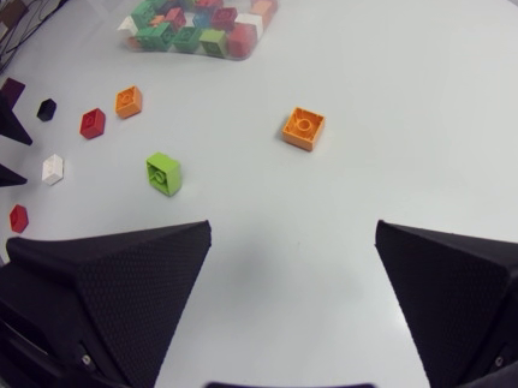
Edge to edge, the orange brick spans 1.4 in.
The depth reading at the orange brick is 10.8 in.
